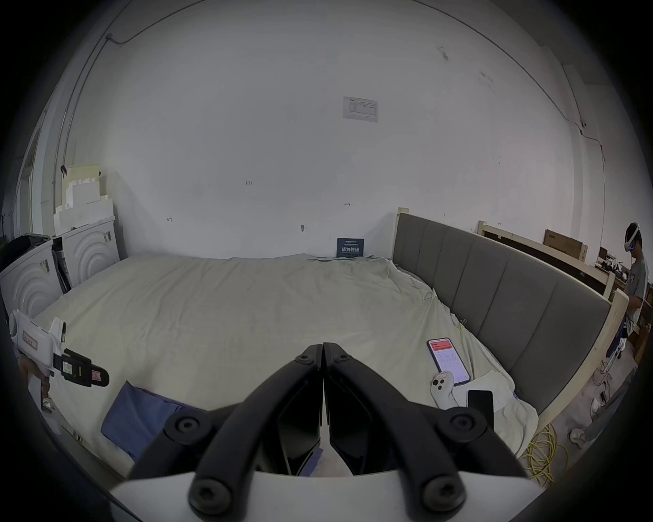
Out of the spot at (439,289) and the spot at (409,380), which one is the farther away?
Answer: the spot at (439,289)
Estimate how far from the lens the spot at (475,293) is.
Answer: 473 mm
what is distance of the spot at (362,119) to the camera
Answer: 972 mm
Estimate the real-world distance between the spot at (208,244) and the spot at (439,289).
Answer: 1349 mm
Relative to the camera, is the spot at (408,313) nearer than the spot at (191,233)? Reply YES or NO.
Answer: YES
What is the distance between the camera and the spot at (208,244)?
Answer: 1150 mm
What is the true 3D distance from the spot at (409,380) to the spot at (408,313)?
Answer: 268 mm
